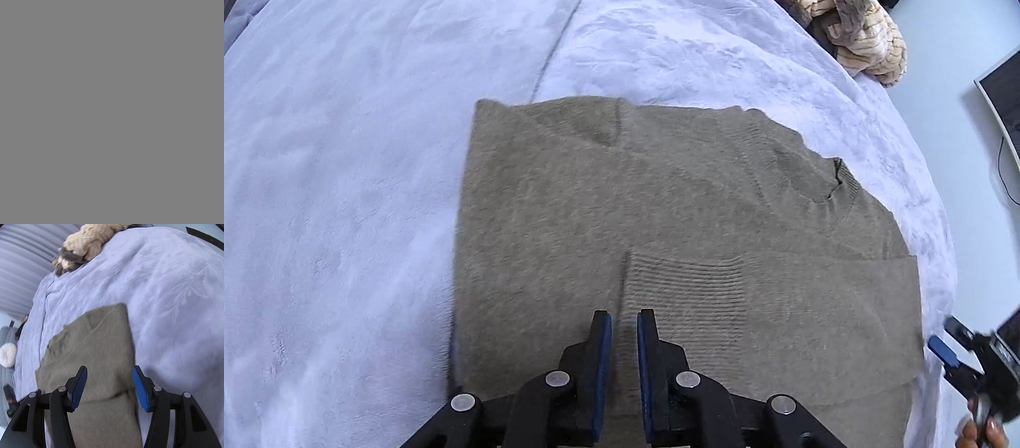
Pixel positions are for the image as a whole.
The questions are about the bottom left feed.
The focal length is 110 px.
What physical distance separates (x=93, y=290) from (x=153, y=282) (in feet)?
0.559

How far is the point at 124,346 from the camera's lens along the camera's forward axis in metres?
0.180

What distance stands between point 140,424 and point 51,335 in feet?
1.402

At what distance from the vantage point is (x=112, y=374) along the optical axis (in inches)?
7.18

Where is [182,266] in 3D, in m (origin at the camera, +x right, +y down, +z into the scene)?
(0.114, -0.115, 0.115)

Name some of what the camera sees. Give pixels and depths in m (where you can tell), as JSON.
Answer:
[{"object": "sweater", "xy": [94, 348], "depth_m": 0.227}, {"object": "white round cushion", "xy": [7, 355]}]

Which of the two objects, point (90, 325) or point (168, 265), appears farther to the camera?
point (90, 325)

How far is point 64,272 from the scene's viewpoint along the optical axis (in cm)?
55.4

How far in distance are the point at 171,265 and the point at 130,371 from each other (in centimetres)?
19.3

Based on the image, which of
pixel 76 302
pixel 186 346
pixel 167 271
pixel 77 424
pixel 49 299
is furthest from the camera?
pixel 49 299

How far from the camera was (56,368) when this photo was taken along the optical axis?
0.291m

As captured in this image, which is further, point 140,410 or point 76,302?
point 76,302

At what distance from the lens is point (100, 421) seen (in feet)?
0.525

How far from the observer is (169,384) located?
4.54 inches

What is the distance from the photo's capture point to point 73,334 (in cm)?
29.1

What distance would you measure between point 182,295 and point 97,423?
10.81 inches

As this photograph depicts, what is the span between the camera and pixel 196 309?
0.359ft

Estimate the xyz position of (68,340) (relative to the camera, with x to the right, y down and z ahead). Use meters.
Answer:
(-0.132, 0.012, 0.305)
